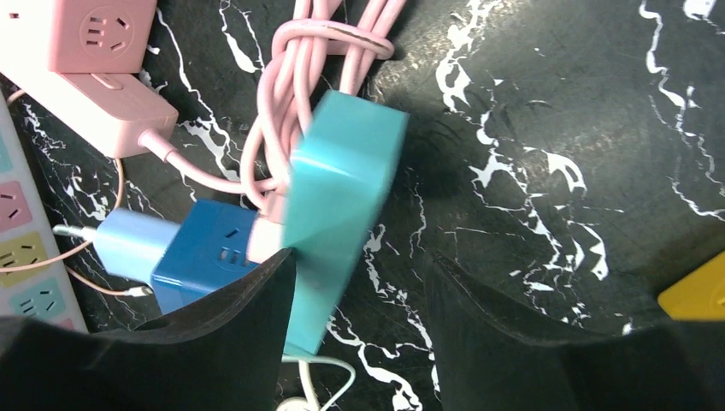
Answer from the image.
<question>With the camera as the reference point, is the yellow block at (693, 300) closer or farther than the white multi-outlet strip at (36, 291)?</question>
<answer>closer</answer>
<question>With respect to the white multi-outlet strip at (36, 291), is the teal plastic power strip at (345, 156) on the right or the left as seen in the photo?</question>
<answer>right</answer>
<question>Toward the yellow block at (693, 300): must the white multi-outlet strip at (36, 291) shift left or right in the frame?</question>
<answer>right</answer>
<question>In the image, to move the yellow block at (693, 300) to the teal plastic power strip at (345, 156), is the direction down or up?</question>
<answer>up</answer>
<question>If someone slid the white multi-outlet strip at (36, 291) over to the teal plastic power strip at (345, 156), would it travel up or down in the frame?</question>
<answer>up</answer>
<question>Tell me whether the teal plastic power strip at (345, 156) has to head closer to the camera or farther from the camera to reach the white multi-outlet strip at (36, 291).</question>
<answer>farther</answer>
